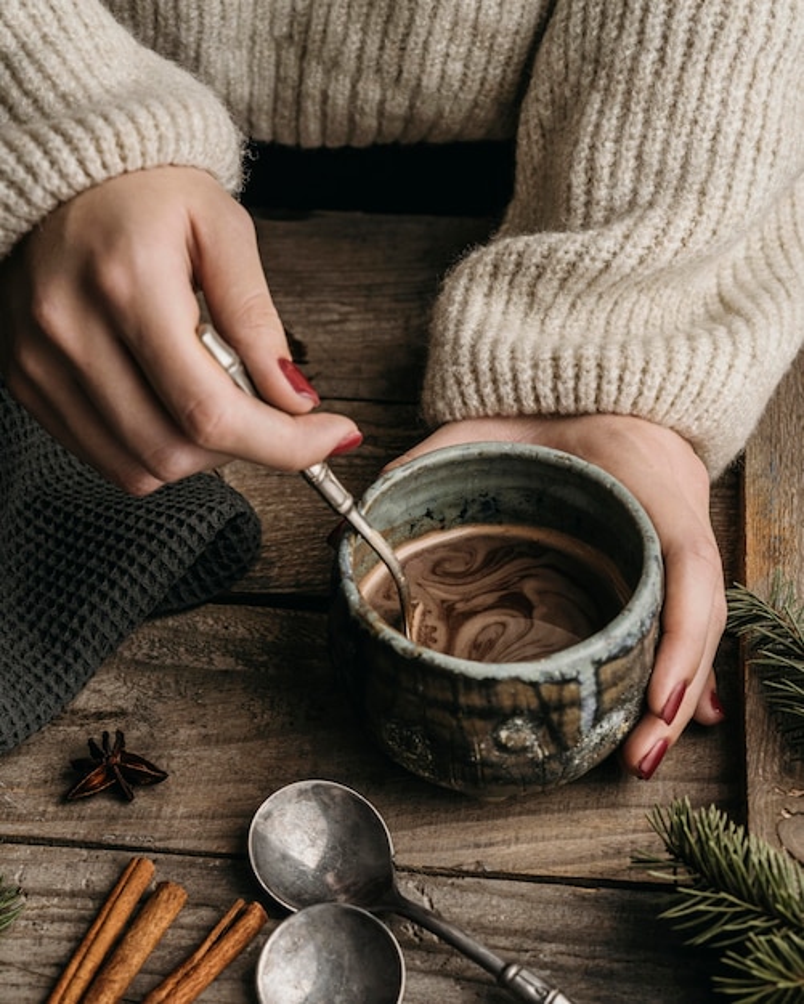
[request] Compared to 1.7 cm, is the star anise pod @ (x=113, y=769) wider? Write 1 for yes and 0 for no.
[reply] 1
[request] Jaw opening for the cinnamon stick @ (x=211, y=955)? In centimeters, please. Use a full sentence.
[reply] The physical width of the cinnamon stick @ (x=211, y=955) comes out to 1.0 cm.
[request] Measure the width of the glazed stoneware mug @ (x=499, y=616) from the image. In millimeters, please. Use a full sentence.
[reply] The width of the glazed stoneware mug @ (x=499, y=616) is 105 mm.
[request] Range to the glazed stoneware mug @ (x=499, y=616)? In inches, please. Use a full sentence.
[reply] Seen from the camera, the glazed stoneware mug @ (x=499, y=616) lies at a depth of 23.1 in.
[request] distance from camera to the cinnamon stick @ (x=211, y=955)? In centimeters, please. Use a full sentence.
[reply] The camera sees the cinnamon stick @ (x=211, y=955) at a depth of 54.5 cm.
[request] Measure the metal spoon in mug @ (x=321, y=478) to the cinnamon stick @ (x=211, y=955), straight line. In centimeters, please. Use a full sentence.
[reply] The straight-line distance between the metal spoon in mug @ (x=321, y=478) and the cinnamon stick @ (x=211, y=955) is 15.1 cm.
